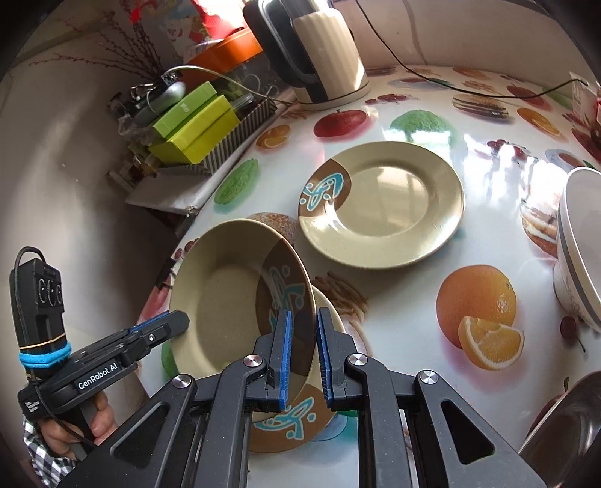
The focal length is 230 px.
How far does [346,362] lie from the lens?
7.8 centimetres

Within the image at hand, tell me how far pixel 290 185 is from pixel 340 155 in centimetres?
7.2

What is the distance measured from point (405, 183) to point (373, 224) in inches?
2.15

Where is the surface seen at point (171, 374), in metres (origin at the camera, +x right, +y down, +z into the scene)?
(-0.147, 0.136, 0.207)

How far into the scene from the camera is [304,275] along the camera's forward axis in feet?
0.418

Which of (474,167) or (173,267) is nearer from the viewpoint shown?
(474,167)

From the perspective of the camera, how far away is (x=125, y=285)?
842mm

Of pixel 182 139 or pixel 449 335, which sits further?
pixel 182 139

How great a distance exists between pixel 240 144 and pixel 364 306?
402 mm

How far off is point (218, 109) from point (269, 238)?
15.75 inches

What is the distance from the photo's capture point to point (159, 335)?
0.490 feet

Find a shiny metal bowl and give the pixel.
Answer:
(564, 431)

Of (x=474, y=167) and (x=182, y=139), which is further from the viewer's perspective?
(x=182, y=139)

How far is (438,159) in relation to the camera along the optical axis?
0.173 m

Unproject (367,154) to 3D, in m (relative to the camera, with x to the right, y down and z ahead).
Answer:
(0.070, -0.106, 0.219)

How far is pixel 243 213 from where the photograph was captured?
0.928 ft

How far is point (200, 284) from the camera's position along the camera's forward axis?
185mm

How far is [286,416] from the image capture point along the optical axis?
136 millimetres
